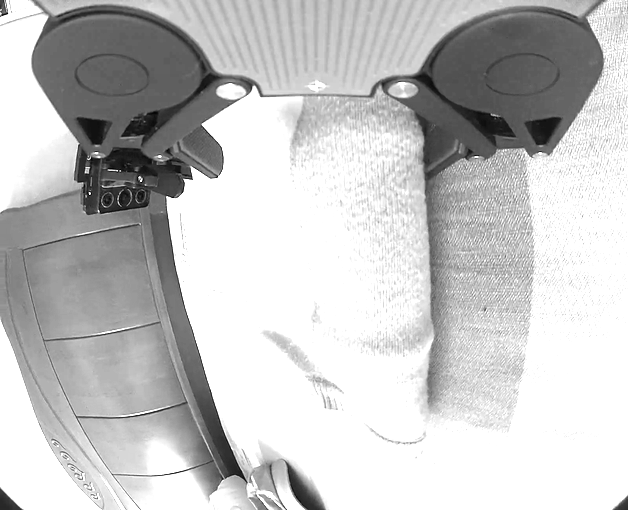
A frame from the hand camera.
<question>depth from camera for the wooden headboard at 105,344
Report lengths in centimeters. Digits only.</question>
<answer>59.1</answer>
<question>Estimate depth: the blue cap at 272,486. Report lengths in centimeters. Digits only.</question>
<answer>38.1</answer>
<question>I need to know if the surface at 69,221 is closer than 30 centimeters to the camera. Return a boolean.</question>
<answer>False</answer>
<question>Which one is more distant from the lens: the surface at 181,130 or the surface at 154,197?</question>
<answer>surface at 154,197</answer>
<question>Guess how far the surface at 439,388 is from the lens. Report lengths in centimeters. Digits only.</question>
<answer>14.6</answer>
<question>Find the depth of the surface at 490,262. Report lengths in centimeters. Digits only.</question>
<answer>11.6</answer>
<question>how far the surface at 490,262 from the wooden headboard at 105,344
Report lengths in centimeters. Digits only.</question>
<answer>82.8</answer>
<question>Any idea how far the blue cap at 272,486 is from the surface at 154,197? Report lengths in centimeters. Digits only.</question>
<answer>69.3</answer>
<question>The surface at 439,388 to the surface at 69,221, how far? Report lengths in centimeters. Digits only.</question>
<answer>81.0</answer>
